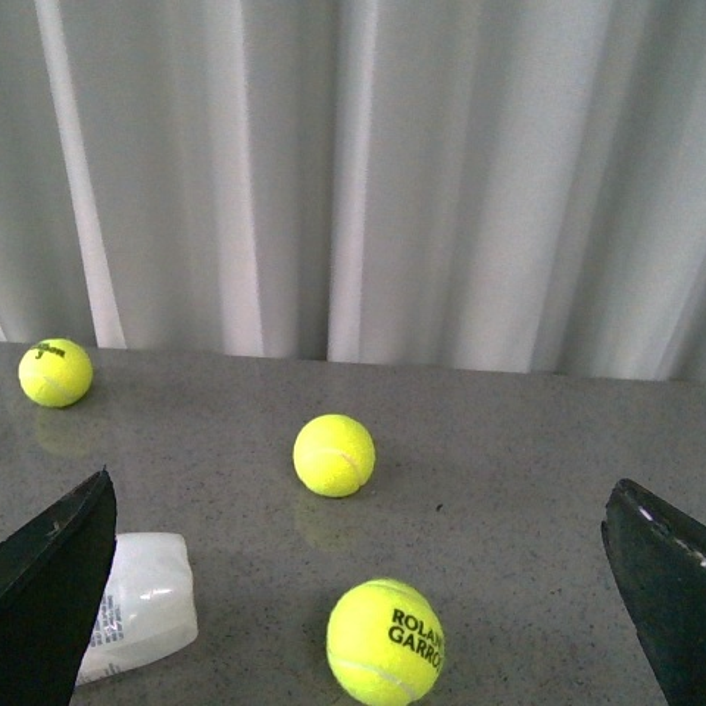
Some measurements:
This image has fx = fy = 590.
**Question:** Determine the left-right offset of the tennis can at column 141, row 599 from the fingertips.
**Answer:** Left by 101 mm

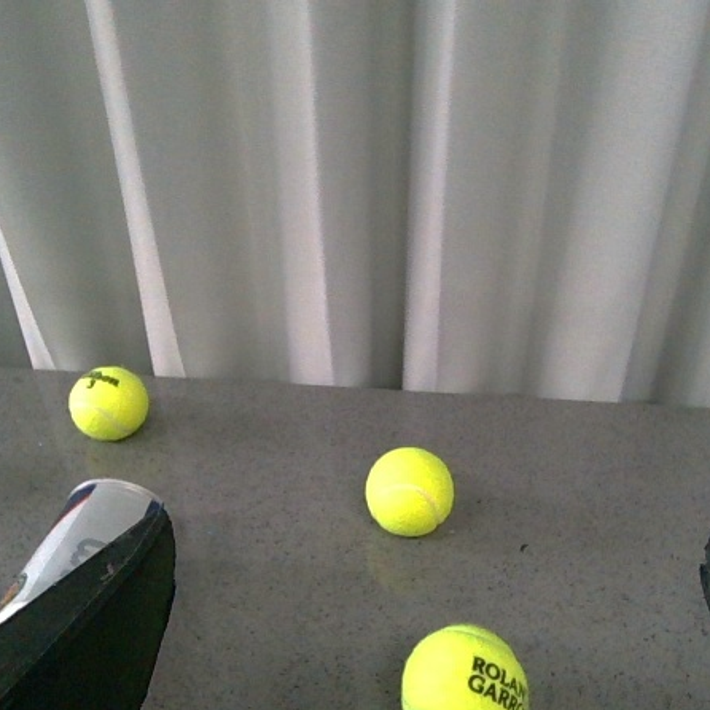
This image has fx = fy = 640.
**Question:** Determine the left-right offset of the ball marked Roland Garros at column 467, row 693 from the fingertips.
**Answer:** Right by 35 mm

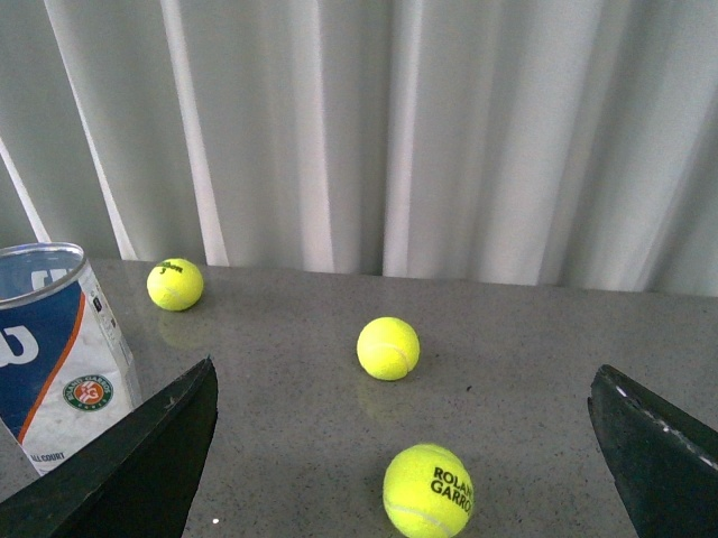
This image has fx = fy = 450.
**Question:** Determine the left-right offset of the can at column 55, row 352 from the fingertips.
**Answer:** Left by 187 mm

